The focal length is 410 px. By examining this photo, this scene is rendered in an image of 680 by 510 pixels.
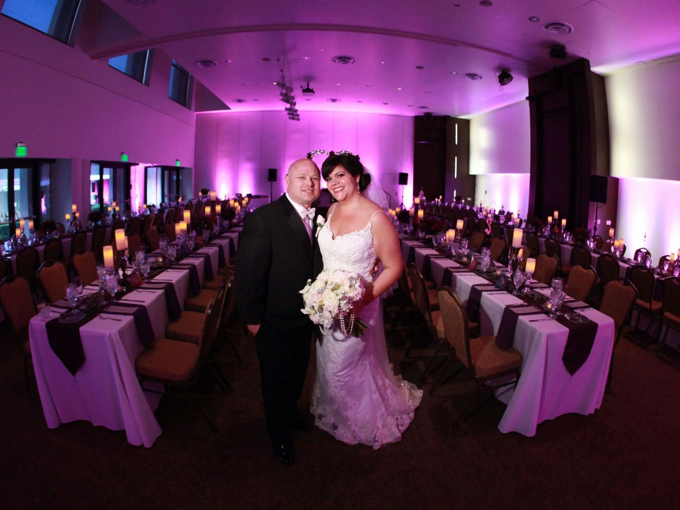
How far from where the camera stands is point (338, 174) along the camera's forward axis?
8.72ft

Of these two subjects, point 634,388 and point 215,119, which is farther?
point 215,119

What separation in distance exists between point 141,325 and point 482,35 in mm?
7056

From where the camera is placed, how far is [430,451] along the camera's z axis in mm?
2918

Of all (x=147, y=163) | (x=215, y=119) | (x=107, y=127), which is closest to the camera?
(x=107, y=127)

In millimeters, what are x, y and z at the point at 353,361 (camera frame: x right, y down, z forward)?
(94, 730, 2844)

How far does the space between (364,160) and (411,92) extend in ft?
17.4

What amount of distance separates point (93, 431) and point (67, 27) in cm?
865

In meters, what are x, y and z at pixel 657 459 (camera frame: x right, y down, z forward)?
(2.20, 1.42, 2.90)

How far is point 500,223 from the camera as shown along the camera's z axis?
34.4 ft

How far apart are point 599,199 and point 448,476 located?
794 cm

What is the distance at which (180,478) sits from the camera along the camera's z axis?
103 inches

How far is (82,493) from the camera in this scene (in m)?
2.48

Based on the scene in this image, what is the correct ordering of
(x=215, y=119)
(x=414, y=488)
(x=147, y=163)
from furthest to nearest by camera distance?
1. (x=215, y=119)
2. (x=147, y=163)
3. (x=414, y=488)

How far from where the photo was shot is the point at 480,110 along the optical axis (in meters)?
15.3

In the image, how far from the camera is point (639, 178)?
854cm

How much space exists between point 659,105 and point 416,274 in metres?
7.09

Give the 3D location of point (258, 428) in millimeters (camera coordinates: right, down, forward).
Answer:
(-613, 1307, 3125)

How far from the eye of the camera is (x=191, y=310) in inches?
172

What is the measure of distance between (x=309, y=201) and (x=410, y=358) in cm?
256

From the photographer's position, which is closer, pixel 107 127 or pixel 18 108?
pixel 18 108

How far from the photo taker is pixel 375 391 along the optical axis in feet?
9.80

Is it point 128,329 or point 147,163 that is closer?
point 128,329
